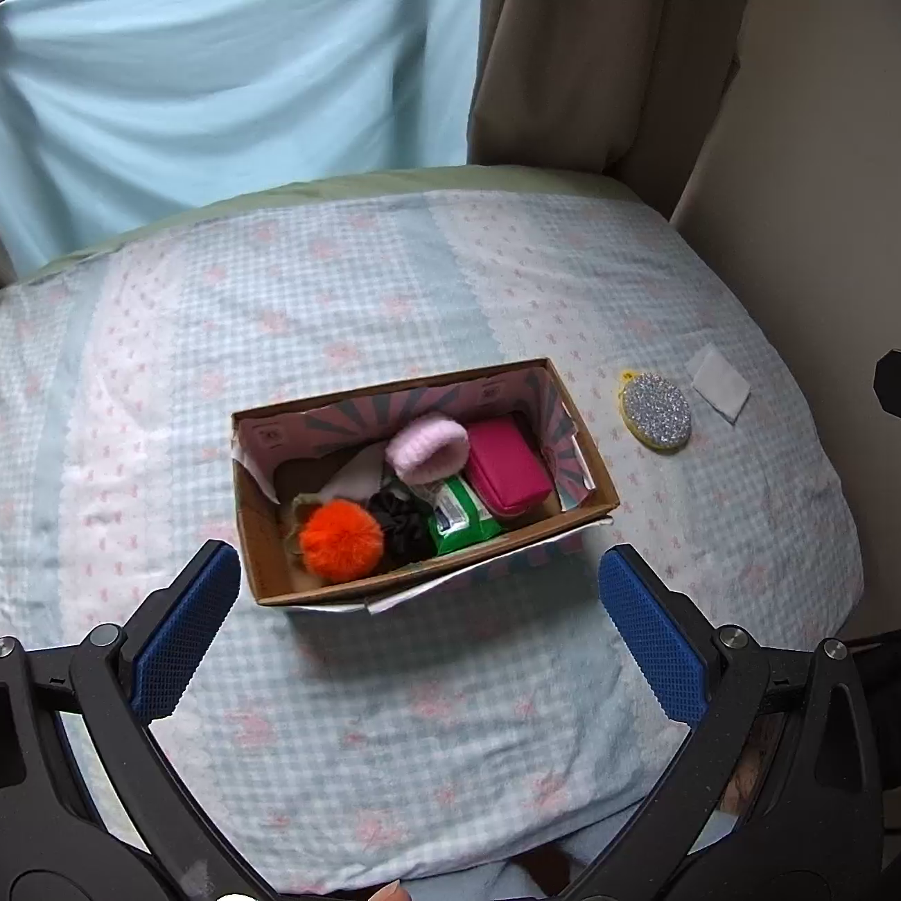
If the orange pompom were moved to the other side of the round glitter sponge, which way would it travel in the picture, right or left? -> Right
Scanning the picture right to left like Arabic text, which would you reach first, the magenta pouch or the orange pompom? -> The magenta pouch
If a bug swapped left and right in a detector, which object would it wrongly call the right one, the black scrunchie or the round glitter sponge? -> The black scrunchie
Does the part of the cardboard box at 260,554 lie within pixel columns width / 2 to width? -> No
